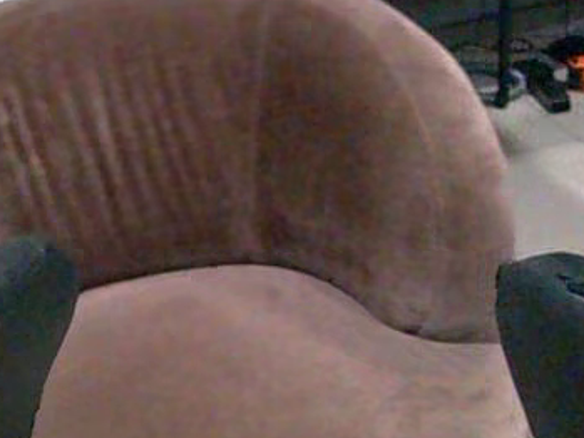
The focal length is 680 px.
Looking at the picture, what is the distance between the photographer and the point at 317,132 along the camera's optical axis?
759mm

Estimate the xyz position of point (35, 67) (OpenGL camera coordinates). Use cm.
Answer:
(-31.5, 18.7, -81.5)

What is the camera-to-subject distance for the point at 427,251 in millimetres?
682

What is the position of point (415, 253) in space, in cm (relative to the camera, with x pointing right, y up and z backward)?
(12.1, -3.4, -69.0)

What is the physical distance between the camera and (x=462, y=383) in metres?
0.680

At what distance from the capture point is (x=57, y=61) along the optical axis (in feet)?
2.684

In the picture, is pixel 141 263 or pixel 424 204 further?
pixel 141 263

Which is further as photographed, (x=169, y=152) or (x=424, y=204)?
(x=169, y=152)

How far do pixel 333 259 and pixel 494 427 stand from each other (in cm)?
25.0

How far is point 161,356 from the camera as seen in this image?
0.729 metres

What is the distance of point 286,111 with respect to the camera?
78.2 cm

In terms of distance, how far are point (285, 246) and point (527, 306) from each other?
2.487ft

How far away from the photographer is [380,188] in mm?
701

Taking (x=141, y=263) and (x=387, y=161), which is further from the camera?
(x=141, y=263)

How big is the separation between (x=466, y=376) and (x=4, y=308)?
0.667 meters

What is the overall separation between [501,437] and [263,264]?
1.186 feet

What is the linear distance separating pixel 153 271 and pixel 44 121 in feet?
0.781

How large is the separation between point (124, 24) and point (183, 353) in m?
0.407

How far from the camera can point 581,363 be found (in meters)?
0.081

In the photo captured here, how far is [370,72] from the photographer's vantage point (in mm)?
719

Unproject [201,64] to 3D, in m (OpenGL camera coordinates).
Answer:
(-0.109, 0.186, -0.815)
